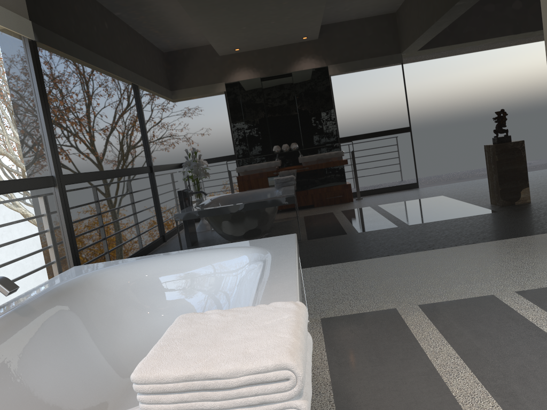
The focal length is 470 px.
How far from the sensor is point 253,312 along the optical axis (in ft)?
3.43

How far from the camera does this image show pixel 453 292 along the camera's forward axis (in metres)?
2.81

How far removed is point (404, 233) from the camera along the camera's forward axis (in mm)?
3867

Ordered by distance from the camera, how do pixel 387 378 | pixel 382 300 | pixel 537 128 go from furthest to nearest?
pixel 537 128, pixel 382 300, pixel 387 378

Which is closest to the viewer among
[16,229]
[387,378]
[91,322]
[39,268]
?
[387,378]

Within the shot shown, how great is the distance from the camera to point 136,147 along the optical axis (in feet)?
12.8

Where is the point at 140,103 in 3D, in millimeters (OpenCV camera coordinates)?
(-1079, -784, 3850)

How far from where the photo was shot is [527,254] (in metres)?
3.32

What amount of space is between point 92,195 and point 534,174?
142 inches

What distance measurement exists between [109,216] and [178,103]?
3.62 ft

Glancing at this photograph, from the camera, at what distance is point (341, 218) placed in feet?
12.7

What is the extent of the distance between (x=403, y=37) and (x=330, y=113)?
82cm

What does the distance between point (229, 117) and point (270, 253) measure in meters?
1.85

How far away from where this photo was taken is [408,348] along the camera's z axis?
2.16 m

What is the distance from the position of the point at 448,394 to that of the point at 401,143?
2399mm

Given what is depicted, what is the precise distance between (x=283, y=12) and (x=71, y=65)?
5.78 ft

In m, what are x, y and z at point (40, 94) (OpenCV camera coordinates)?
(-1.88, -0.86, 3.84)

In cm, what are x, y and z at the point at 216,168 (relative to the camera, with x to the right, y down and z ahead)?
(-47, -26, 388)

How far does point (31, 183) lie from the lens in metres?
3.55

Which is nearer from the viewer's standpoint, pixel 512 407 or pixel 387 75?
pixel 512 407

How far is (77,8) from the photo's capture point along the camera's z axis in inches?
149

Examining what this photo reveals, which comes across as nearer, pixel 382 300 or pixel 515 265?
pixel 382 300

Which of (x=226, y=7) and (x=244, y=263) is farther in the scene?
(x=226, y=7)
